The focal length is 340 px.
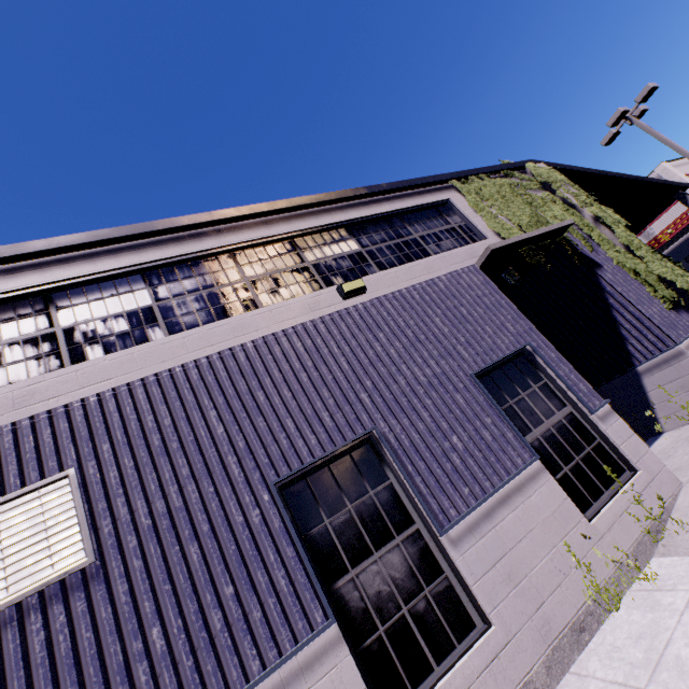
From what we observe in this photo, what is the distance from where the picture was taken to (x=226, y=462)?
13.6 feet

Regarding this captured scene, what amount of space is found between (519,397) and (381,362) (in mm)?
2464

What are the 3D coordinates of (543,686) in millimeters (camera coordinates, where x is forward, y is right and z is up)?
(3611, 2082, -3583)

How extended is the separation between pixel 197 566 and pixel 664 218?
181 ft

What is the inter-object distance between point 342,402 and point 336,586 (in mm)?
2147

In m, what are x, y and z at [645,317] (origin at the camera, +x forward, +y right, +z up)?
(7.57, 6.61, 0.60)

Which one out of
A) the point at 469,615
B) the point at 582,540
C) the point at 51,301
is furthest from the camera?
the point at 51,301

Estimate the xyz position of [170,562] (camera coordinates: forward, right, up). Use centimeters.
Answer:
(351, -177, -222)

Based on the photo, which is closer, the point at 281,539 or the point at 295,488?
the point at 281,539

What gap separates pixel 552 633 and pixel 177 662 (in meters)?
3.97

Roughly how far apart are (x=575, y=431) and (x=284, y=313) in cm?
512

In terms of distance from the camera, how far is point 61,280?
16.4ft

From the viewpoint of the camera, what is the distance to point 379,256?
6.95 metres

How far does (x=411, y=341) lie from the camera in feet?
18.9

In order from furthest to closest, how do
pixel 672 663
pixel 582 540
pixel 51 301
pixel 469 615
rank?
pixel 51 301, pixel 582 540, pixel 469 615, pixel 672 663

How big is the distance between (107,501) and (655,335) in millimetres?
10265

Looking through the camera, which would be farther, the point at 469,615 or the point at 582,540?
the point at 582,540

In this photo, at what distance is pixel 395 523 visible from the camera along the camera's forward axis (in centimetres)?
430

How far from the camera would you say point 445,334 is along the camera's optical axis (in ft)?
19.7

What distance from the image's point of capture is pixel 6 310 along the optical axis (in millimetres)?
4719

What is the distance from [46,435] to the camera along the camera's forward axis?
3.88m

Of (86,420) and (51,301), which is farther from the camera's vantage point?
(51,301)

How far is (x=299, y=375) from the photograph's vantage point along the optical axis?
4969mm
